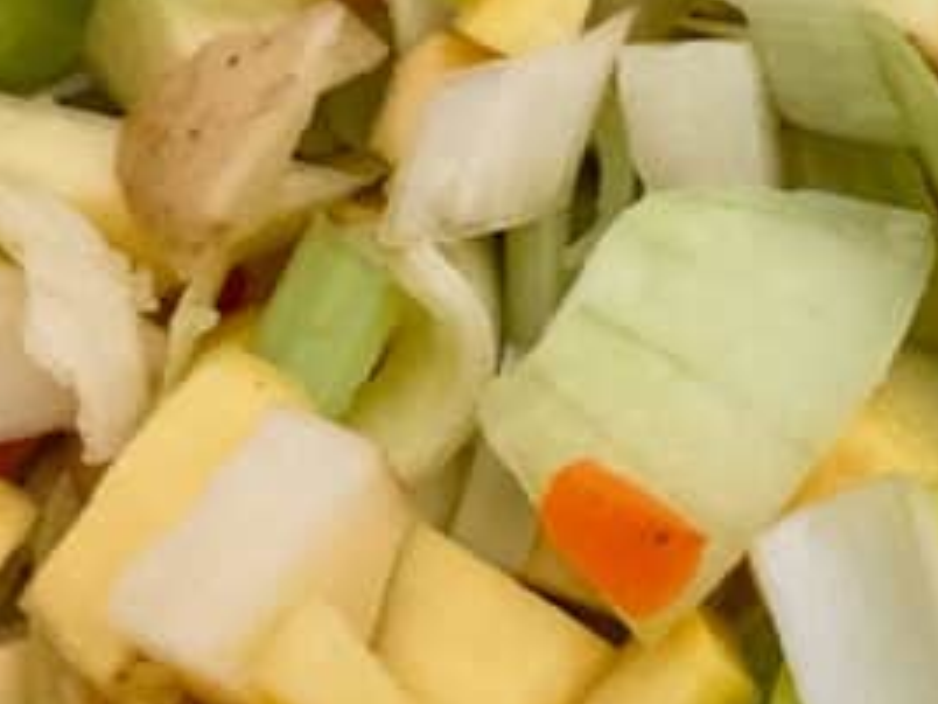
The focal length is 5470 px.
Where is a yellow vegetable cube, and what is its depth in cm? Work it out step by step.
Pixel: (148, 502)
Edges: (54, 642), (250, 355)
Apparent size = sqrt((250 - 54)**2 + (642 - 355)**2) = 348 px
Real size ~ 2.0 cm
Distance = focal length * real size / apparent size = 5470 * 2.0 / 348 = 31.4 cm
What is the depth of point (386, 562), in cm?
31.6
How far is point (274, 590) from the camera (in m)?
0.31
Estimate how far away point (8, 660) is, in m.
0.31
